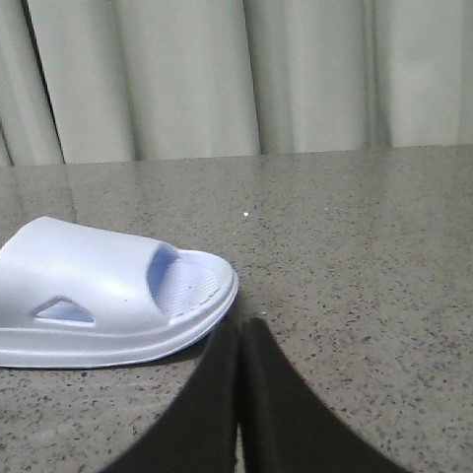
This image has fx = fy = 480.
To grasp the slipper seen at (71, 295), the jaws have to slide left.
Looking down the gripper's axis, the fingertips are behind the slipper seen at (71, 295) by 12.1 centimeters.
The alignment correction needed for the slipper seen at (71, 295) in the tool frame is 8.5 centimeters left and 4.8 centimeters down.
